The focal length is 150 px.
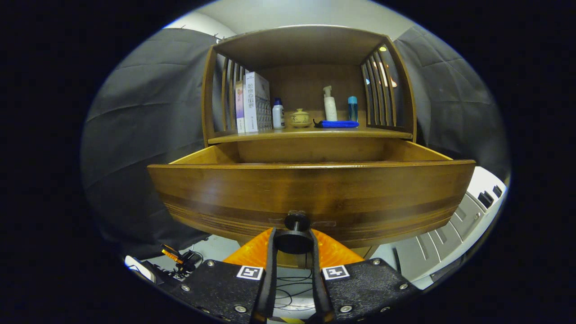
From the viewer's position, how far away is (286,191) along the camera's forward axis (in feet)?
0.480

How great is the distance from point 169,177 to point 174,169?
2.7 cm

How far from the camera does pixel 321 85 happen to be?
1.805 ft

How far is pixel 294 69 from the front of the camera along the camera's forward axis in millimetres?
536

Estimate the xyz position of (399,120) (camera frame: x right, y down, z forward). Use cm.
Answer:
(83.7, -42.1, 86.4)

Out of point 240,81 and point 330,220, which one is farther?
point 240,81

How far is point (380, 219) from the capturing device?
0.479 feet

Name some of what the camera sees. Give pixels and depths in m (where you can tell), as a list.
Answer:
- grey-white appliance (468, 211)
- little round pot (300, 118): 0.503 m
- countertop (310, 133): 0.305 m
- pump bottle (330, 104): 0.505 m
- blue bottle (353, 108): 0.488 m
- blue cloth (338, 123): 0.453 m

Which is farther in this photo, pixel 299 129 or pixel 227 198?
pixel 299 129

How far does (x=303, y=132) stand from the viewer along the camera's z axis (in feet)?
1.013

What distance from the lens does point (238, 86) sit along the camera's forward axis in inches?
17.49

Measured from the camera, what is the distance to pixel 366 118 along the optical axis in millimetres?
567

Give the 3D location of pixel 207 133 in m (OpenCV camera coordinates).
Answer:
(-0.234, -0.109, 0.348)

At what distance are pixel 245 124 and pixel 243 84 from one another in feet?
0.594

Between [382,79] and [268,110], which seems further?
[268,110]

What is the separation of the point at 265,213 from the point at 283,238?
4.9 centimetres

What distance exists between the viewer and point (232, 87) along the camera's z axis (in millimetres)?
432

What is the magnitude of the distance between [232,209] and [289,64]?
2.319 feet
